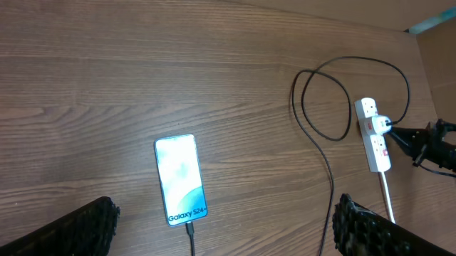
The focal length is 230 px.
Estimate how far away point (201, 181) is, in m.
0.443
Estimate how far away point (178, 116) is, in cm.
45.5
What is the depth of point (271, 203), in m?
0.500
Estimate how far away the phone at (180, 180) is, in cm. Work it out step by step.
Actual size ≈ 15.7 cm
Endpoints: (173, 136), (188, 221)
Size in pixels = √((188 - 173)² + (221 - 136)²) = 86 px
Distance = focal length × actual size / size in pixels = 230 × 15.7 / 86 = 42.0 cm
